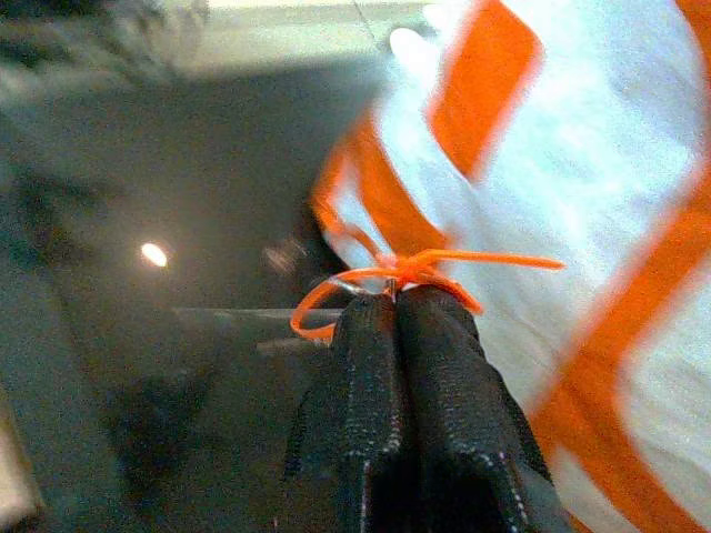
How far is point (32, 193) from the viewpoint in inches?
10.45

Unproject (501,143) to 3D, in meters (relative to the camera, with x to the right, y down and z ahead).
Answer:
(0.061, -0.049, 0.185)

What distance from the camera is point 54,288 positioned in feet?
0.835

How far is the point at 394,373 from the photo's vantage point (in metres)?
0.067

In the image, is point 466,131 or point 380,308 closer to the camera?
point 380,308

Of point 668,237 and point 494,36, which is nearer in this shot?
point 668,237

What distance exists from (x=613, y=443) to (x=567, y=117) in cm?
13.4

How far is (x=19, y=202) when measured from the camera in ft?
0.856

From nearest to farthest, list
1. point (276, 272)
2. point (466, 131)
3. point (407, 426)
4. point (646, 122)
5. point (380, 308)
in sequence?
1. point (407, 426)
2. point (380, 308)
3. point (646, 122)
4. point (466, 131)
5. point (276, 272)

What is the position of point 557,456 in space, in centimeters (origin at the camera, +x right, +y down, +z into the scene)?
(9.7, 9.4, 21.3)

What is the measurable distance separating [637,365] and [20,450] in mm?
289

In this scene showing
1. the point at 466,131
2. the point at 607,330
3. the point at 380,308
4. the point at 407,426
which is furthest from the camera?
the point at 466,131

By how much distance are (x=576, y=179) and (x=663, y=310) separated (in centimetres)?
5.4

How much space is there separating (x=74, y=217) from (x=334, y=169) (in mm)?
166

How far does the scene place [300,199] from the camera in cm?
33.6

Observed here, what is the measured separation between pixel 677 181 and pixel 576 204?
0.108 ft

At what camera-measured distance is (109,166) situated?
0.950 ft

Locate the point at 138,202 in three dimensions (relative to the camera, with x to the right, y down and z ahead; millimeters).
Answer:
(-141, -38, 289)

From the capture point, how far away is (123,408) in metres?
0.250

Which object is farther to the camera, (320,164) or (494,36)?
(320,164)

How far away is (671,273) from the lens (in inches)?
5.78

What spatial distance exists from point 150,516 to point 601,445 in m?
0.229

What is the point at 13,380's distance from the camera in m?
0.236
